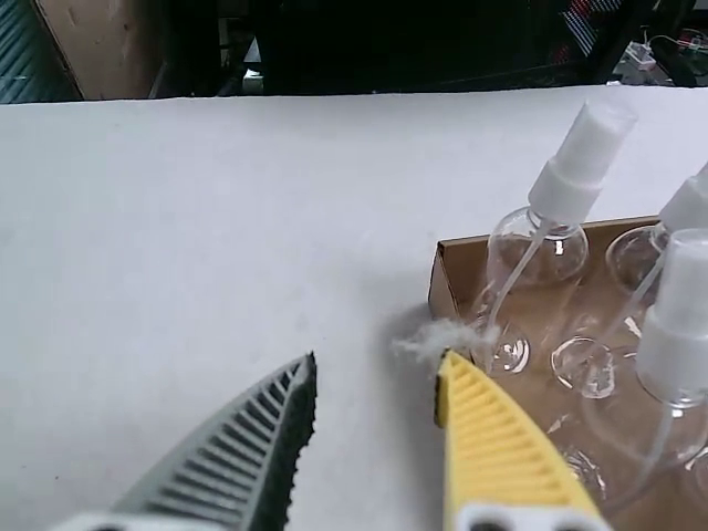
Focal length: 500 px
What's the camera depth reading for the spray-topped bottle located at column 537, row 248? Measure in inches.
Approx. 8.2 inches

Before I do anything, I need to know how wide the translucent cap located at column 566, row 188 is. Measure in inches.
Approx. 0.7 inches

Depth to the box located at column 460, row 259, please. Measure in inches.
Approx. 10.4 inches

